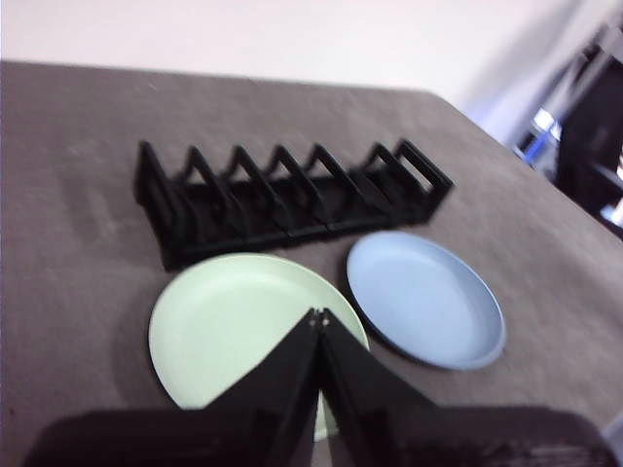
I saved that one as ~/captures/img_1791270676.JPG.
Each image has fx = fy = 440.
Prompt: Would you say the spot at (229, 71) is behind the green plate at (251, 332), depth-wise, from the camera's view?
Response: Yes

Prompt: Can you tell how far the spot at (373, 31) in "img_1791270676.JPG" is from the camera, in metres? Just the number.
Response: 0.919

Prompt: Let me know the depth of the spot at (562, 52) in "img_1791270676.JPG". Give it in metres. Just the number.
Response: 1.371

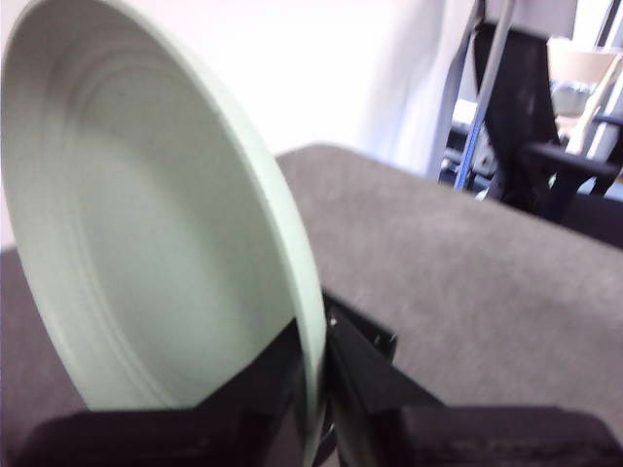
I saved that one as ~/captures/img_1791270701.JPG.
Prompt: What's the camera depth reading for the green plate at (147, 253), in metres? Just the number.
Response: 0.177

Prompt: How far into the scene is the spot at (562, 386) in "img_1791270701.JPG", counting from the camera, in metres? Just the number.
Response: 0.415

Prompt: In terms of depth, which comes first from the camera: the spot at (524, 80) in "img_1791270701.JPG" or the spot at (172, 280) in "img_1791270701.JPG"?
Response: spot at (172, 280) in "img_1791270701.JPG"

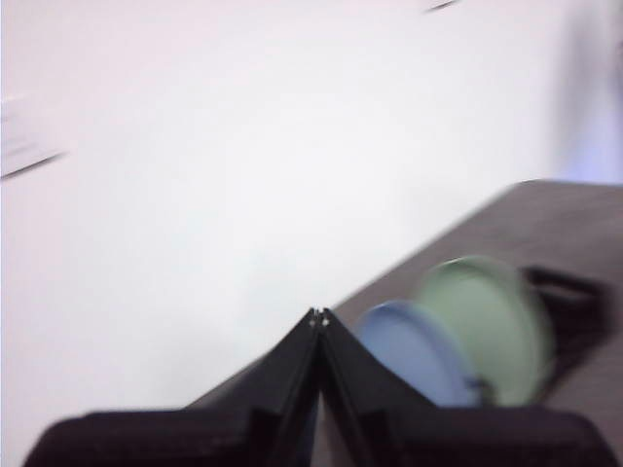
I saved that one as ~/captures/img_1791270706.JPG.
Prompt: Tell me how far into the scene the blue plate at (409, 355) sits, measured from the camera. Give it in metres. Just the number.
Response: 0.541

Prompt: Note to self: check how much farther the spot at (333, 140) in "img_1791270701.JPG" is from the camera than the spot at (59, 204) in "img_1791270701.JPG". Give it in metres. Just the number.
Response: 0.752

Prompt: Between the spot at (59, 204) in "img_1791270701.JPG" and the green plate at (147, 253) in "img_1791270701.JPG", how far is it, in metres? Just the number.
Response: 0.051

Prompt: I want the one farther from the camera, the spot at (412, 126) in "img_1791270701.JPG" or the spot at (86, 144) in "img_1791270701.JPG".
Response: spot at (412, 126) in "img_1791270701.JPG"

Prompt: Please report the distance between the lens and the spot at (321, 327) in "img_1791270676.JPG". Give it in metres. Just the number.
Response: 0.116

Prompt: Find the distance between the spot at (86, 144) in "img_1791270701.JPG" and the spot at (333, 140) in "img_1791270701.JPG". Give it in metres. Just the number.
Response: 0.796

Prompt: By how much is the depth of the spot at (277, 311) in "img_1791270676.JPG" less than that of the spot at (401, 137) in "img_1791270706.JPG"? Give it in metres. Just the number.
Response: 0.488

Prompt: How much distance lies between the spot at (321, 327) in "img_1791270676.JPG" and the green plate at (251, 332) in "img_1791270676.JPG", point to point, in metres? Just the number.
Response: 0.325

